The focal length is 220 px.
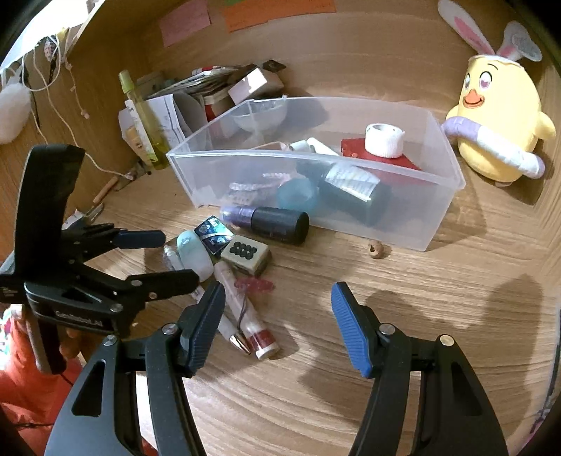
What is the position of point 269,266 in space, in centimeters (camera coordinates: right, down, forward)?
(-0.6, 2.7, 17.5)

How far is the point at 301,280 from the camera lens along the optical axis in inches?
6.29

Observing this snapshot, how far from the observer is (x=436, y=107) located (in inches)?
9.51

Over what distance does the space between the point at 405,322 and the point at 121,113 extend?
58.1cm

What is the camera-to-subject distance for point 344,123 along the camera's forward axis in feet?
0.801

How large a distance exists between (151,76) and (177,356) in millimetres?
564

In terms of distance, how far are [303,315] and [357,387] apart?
0.063 meters

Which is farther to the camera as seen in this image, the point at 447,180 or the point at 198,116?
the point at 198,116

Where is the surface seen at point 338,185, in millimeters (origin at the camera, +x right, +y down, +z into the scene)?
(43, -33, 143)

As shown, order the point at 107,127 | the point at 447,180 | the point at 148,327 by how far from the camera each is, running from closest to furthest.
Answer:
the point at 447,180, the point at 148,327, the point at 107,127

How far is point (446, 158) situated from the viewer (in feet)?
0.392

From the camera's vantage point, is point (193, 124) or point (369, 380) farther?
point (193, 124)

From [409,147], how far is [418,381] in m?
0.257

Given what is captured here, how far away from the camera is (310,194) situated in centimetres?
16.2

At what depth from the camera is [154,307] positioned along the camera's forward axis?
0.167 meters

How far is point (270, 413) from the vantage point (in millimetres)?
98

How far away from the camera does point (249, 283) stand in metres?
0.156
